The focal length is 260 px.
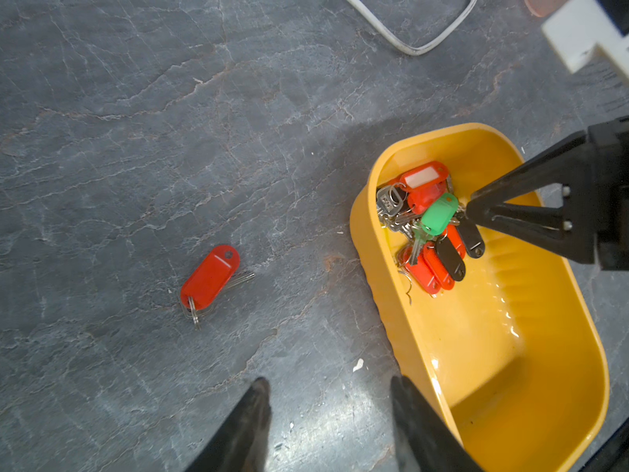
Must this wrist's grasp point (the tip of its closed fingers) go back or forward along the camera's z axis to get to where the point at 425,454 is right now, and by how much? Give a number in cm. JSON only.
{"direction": "back", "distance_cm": 3.2}

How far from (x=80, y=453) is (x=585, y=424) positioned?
0.350 meters

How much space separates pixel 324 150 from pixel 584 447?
0.976 ft

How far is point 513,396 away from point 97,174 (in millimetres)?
390

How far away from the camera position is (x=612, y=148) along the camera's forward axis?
13.1 cm

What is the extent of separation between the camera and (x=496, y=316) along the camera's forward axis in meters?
0.258

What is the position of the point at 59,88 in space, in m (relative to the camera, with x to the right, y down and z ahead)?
(-0.179, -0.097, 0.198)

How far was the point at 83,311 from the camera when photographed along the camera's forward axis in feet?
0.582

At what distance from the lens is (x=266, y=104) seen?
0.238m

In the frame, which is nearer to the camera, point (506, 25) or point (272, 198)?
point (272, 198)

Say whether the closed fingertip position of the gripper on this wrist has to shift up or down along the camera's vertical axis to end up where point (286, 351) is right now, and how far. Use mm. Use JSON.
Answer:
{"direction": "down", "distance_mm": 31}

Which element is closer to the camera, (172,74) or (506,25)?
(172,74)

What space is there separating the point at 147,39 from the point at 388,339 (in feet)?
1.002

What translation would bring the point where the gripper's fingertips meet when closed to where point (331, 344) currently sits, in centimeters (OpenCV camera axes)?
(0.8, 3.1, 11.9)

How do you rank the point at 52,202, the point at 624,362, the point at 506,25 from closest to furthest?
the point at 52,202, the point at 624,362, the point at 506,25

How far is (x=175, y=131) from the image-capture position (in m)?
0.213

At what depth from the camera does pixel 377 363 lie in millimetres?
220

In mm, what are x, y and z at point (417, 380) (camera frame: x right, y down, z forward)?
(73, 96, 181)

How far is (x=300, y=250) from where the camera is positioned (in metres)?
0.221

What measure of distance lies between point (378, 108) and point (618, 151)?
0.188 meters

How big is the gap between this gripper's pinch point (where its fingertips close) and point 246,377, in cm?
12.1

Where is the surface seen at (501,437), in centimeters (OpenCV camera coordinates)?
(15.8, 16.0, 21.2)

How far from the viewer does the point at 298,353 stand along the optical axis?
20.5 centimetres

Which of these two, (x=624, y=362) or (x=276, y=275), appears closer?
(x=276, y=275)

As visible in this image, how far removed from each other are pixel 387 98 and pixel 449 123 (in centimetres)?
8.1

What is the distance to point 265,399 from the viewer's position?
87 mm

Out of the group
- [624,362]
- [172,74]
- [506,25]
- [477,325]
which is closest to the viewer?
[172,74]
